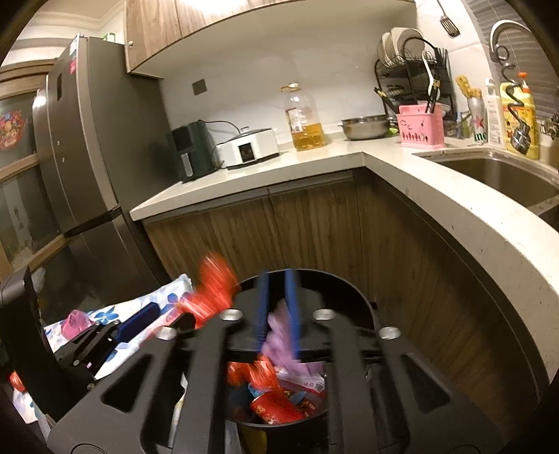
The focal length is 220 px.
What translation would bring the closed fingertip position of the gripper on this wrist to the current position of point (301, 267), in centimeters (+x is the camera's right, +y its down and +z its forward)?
(9.8, 14.4, 70.4)

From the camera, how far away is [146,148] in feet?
3.077

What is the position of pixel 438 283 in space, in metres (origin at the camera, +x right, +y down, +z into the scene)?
(0.290, 0.110, 0.289)

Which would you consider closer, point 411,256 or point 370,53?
point 411,256

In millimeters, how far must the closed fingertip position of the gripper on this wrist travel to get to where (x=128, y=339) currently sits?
151

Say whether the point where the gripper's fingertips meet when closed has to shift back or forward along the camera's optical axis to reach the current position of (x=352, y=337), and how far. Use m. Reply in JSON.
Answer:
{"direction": "back", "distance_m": 0.063}

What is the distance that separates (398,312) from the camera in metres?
0.524

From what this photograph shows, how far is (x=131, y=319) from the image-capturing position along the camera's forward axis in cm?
14.5

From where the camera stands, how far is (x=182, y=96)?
1077 millimetres

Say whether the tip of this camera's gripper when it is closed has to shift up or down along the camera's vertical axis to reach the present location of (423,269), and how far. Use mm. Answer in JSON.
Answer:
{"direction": "down", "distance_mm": 61}

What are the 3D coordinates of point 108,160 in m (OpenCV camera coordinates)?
(-0.731, -0.270, 0.679)

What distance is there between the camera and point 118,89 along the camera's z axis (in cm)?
68.7

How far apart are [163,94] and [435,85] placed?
57.11 inches

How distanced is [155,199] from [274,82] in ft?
2.901

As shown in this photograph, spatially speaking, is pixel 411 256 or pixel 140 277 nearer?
pixel 411 256

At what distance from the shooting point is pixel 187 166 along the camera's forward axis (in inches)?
38.43

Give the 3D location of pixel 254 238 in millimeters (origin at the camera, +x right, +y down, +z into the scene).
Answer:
(-83, 59, 797)

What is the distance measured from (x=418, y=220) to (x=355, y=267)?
19.50 inches

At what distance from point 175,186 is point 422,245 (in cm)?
110.5

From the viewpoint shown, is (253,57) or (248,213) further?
(253,57)

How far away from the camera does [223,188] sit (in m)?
0.711

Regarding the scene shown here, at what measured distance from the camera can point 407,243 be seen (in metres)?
0.442

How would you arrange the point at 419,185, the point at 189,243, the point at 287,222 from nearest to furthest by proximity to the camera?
1. the point at 419,185
2. the point at 287,222
3. the point at 189,243

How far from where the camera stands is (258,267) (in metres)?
0.853

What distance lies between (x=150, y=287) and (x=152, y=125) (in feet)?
2.930

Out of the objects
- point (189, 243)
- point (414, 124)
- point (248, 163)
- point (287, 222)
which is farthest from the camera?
point (248, 163)

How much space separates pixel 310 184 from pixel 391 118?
609 mm
